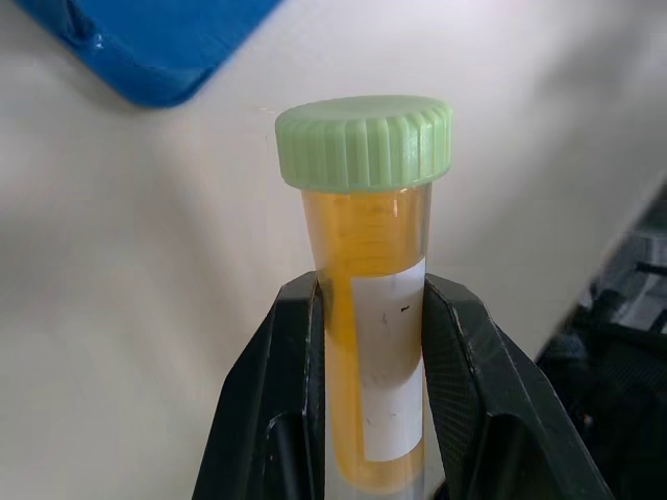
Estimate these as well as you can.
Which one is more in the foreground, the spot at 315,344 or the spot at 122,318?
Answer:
The spot at 315,344
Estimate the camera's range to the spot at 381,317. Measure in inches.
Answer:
Roughly 3.3 inches
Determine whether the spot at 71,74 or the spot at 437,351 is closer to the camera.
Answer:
The spot at 437,351
